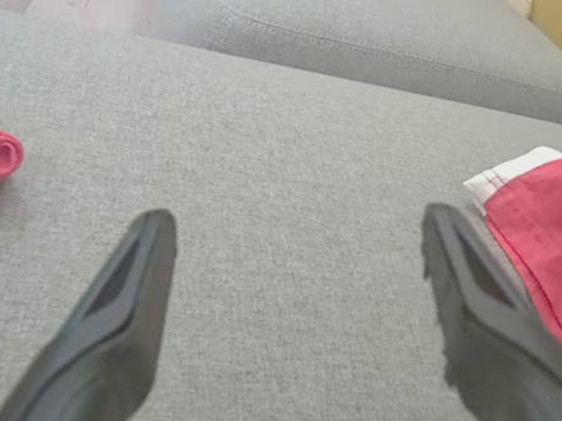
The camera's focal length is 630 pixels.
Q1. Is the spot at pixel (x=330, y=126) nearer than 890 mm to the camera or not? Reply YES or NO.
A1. YES

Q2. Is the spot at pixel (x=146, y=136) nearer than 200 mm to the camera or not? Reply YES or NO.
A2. NO

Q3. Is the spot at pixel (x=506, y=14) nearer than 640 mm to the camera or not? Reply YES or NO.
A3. NO

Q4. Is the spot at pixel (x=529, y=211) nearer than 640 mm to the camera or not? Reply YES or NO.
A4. YES

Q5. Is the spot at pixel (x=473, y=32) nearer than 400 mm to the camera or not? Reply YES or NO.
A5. NO

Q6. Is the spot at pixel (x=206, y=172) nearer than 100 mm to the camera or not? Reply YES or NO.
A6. NO

